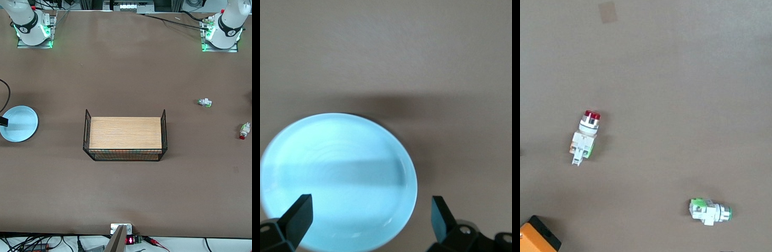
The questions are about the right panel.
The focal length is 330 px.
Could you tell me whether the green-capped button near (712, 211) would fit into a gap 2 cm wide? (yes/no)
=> no
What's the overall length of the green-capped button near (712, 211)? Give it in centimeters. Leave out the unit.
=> 7.0
